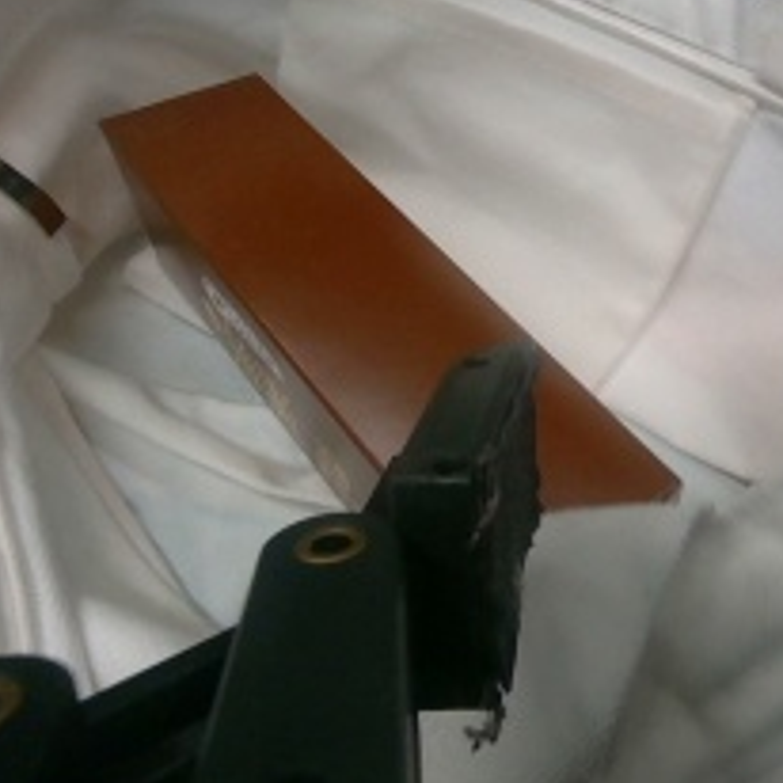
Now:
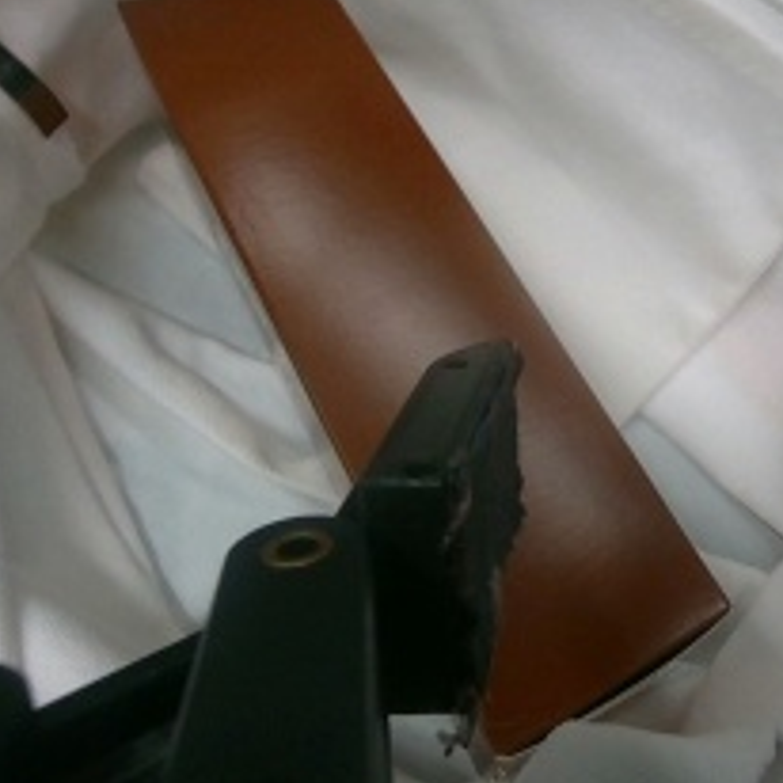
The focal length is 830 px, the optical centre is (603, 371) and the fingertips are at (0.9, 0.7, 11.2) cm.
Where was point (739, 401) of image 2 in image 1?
[678, 376]
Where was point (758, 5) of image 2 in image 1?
[625, 48]
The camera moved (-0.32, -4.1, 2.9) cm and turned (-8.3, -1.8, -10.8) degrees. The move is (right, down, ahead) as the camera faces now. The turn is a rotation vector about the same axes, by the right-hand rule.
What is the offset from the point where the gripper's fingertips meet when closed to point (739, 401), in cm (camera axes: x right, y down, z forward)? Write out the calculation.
Match in image 1: (678, 376)
Lens distortion: small
Corrected for the turn = (678, 376) rotated by (8.3, 1.8, 10.8) degrees = (714, 272)
Disparity in y = 272 - 401 = -129 px
Pixels from centre = 272 - 371 = -99 px
Depth = (focal length * move down - pixels from centre * move ahead) / disparity = (830 * (-4.1) - (-99) * 2.9) / (-129) = (-3403 - (-287.1)) / (-129) = -3115.9 / (-129) = 24.2 cm
Right of the camera = (x - centre x) * depth / focal length = (739 - 603) * 24.2 / 830 = 4.0 cm
Down from the camera = (y - centre y) * depth / focal length = (401 - 371) * 24.2 / 830 = 0.9 cm
From the fingertips = (right, down, depth) - fingertips = (4.0, 0.9, 24.2) - (0.9, 0.7, 11.2) = (3.1, 0.2, 13.0) cm
If I closed now, would that point be between the fingertips? no
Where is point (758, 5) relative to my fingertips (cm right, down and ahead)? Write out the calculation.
Match in image 1: (625, 48)
Lens distortion: small
Corrected for the turn = (625, 48) rotated by (8.3, 1.8, 10.8) degrees = (730, -87)
Disparity in y = -87 - 5 = -92 px
Pixels from centre = -87 - 371 = -458 px
Depth = (focal length * move down - pixels from centre * move ahead) / disparity = (830 * (-4.1) - (-458) * 2.9) / (-92) = (-3403 - (-1328.2)) / (-92) = -2074.8 / (-92) = 22.6 cm
Right of the camera = (x - centre x) * depth / focal length = (758 - 603) * 22.6 / 830 = 4.2 cm
Down from the camera = (y - centre y) * depth / focal length = (5 - 371) * 22.6 / 830 = -10.0 cm
From the fingertips = (right, down, depth) - fingertips = (4.2, -10.0, 22.6) - (0.9, 0.7, 11.2) = (3.3, -10.7, 11.4) cm
If I closed now, would that point be between the fingertips? no
